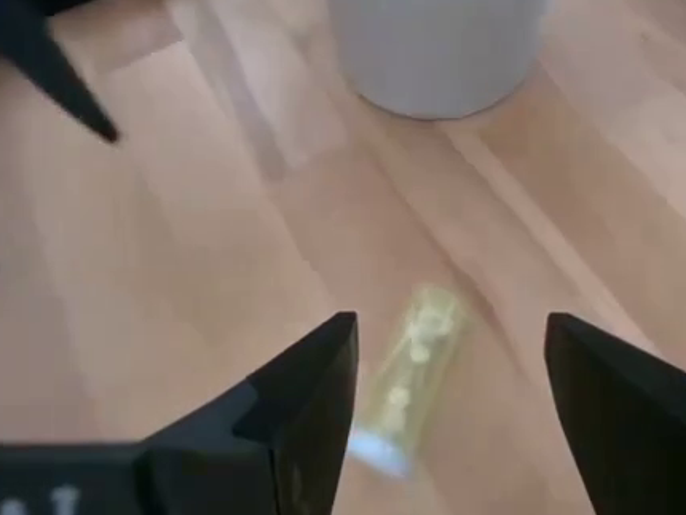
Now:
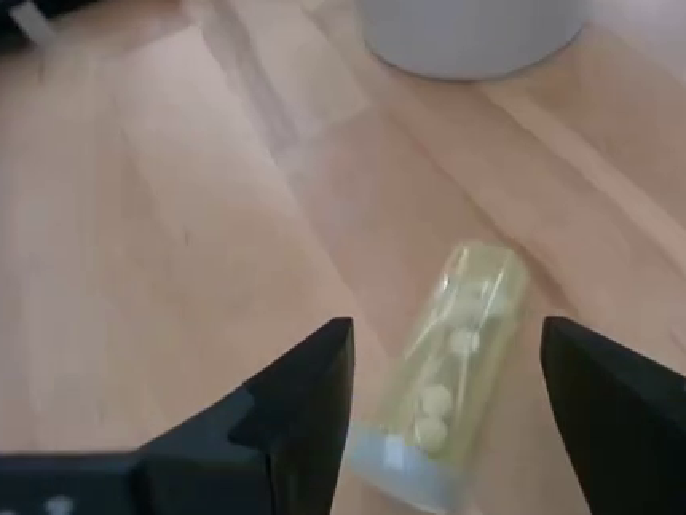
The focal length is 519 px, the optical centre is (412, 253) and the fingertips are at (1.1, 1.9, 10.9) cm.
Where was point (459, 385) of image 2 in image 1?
[416, 385]
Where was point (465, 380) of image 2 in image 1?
[420, 381]
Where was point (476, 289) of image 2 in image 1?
[432, 314]
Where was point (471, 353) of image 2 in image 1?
[425, 362]
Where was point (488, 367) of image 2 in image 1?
[438, 372]
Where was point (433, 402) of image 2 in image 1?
[397, 397]
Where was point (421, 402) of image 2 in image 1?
[390, 397]
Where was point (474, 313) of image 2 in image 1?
[430, 333]
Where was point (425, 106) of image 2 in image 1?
[393, 141]
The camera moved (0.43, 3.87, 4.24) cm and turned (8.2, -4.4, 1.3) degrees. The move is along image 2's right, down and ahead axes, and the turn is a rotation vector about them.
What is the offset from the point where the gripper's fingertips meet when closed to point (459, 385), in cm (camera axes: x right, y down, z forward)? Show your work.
In image 1: (416, 385)
Lens distortion: small
With the camera's turn undone = (416, 385) rotated by (-8.2, 4.4, -1.3) degrees = (461, 468)
Parallax in y = 468 - 385 = 83 px
Pixels from centre = 468 - 253 = 215 px
Depth = (focal length * move down - pixels from centre * move ahead) / parallax = (519 * 3.87 - 215 * 4.24) / 83 = (2008.53 - 911.6) / 83 = 1096.93 / 83 = 13.2 cm
Right of the camera = (x - centre x) * depth / focal length = (459 - 412) * 13.2 / 519 = 1.2 cm
Down from the camera = (y - centre y) * depth / focal length = (385 - 253) * 13.2 / 519 = 3.4 cm
From the fingertips = (right, down, depth) - fingertips = (1.2, 3.4, 13.2) - (1.1, 1.9, 10.9) = (0.1, 1.5, 2.3) cm
Is that point where the fingertips would close? no
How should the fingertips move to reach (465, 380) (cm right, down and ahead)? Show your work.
In image 1: (420, 381)
Lens distortion: small
With the camera's turn undone = (420, 381) rotated by (-8.2, 4.4, -1.3) degrees = (465, 463)
Parallax in y = 463 - 380 = 83 px
Pixels from centre = 463 - 253 = 210 px
Depth = (focal length * move down - pixels from centre * move ahead) / parallax = (519 * 3.87 - 210 * 4.24) / 83 = (2008.53 - 890.4) / 83 = 1118.13 / 83 = 13.5 cm
Right of the camera = (x - centre x) * depth / focal length = (465 - 412) * 13.5 / 519 = 1.4 cm
Down from the camera = (y - centre y) * depth / focal length = (380 - 253) * 13.5 / 519 = 3.3 cm
From the fingertips = (right, down, depth) - fingertips = (1.4, 3.3, 13.5) - (1.1, 1.9, 10.9) = (0.3, 1.4, 2.6) cm
Is that point where the fingertips would close? no
